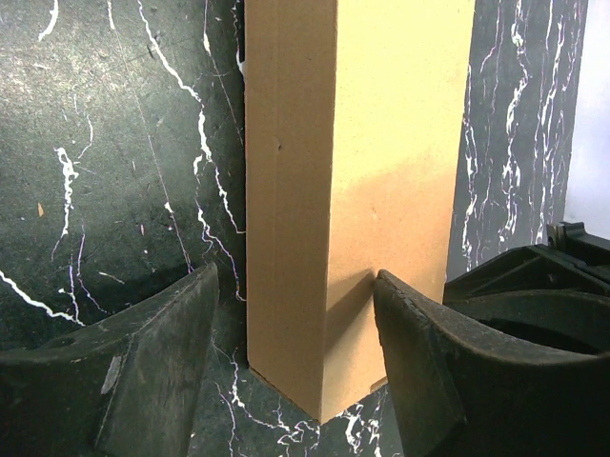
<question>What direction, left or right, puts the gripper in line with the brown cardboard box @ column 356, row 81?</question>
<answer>right</answer>
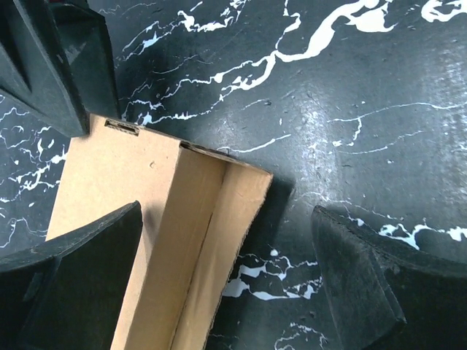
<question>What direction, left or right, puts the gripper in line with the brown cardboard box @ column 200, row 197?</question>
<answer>left</answer>
